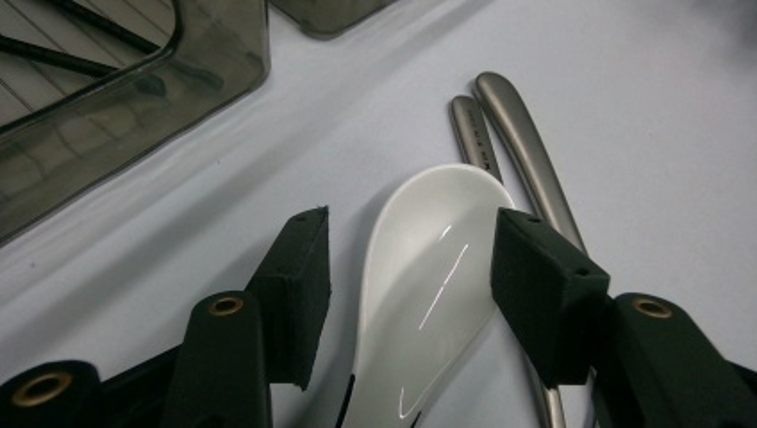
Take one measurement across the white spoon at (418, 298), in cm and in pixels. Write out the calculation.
Physical span ~ 3.7 cm
Endpoints: (362, 289), (493, 310)
Apparent span = sqrt((493 - 362)**2 + (310 - 289)**2) = 133 px
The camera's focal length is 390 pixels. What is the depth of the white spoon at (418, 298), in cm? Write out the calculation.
Depth = focal length * physical span / apparent span = 390 * 3.7 / 133 = 10.8 cm
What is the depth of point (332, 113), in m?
0.146
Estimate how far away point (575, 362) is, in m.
0.070
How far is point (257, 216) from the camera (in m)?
0.121
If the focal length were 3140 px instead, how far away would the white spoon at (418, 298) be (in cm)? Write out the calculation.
Depth = focal length * physical span / apparent span = 3140 * 3.7 / 133 = 87.4 cm
